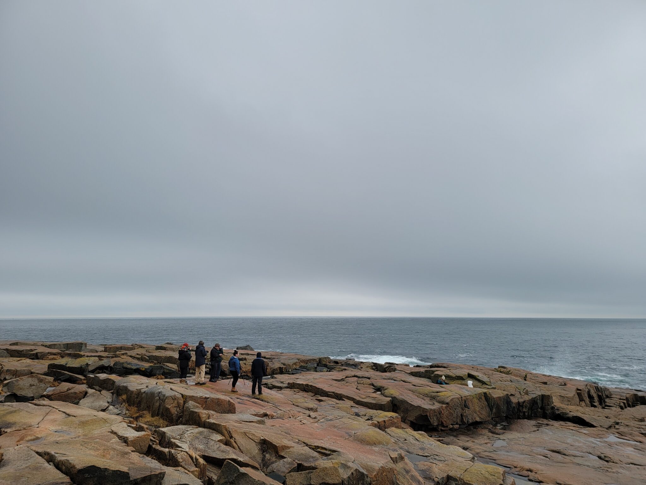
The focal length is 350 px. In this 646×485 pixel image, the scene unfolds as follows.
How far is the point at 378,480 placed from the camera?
387 inches

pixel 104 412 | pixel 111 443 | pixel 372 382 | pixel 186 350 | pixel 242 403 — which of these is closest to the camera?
pixel 111 443

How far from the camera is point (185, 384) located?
18.3m

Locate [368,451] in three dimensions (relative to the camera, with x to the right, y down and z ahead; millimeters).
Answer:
(1550, 7105, 11875)

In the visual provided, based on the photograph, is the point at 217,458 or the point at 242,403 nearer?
the point at 217,458

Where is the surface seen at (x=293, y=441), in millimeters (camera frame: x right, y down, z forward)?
(-946, 6460, 11328)

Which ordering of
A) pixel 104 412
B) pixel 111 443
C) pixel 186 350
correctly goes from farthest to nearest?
pixel 186 350, pixel 104 412, pixel 111 443

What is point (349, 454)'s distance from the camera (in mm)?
10734

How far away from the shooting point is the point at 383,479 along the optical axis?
995 cm

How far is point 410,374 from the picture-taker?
102 ft

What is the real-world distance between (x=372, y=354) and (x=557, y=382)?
133 feet

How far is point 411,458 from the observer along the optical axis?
1280 cm

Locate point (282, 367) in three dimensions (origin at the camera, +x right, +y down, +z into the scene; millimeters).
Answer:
(-3737, 11384, 31953)

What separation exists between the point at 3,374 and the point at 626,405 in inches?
1852

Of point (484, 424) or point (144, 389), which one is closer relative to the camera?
point (144, 389)

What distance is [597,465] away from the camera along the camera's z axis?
1650 centimetres

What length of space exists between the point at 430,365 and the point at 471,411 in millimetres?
14200

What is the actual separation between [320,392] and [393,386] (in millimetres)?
5520

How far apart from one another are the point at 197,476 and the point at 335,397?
1361 cm

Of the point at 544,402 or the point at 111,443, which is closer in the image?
the point at 111,443

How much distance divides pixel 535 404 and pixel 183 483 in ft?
89.5

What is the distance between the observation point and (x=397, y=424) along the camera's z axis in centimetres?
1684

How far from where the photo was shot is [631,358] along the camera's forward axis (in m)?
72.1
